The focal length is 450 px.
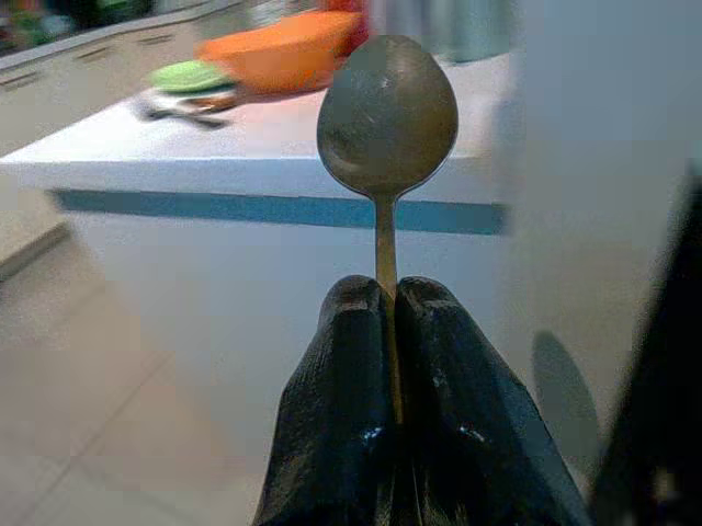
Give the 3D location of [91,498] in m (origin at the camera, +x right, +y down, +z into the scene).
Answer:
(-0.513, 0.475, 0.883)

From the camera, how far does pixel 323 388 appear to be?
0.062 metres

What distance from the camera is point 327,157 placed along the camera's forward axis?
136 mm

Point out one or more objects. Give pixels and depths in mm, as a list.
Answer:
- spoon (386, 122): 125 mm

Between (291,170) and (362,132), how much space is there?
0.217 metres

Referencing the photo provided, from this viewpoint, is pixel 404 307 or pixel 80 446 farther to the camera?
pixel 80 446

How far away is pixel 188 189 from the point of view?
397mm

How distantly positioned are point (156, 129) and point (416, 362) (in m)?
0.483

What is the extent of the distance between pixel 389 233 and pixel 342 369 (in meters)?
0.066

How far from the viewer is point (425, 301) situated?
8.1 cm

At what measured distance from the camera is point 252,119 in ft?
1.430

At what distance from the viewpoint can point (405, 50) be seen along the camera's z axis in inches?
5.08

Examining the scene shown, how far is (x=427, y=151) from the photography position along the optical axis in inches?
5.01

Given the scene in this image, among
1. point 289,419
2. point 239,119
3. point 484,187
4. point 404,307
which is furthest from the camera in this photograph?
point 239,119

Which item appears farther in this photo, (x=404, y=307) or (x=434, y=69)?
(x=434, y=69)

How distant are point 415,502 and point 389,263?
6.0 centimetres

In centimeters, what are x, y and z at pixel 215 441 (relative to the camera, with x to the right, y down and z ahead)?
(-24.7, 33.4, 81.4)

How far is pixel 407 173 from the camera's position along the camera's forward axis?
128 millimetres
